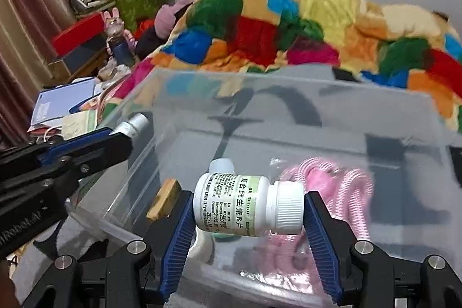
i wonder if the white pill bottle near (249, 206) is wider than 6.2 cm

no

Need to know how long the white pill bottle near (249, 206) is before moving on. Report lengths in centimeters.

4.7 cm end to end.

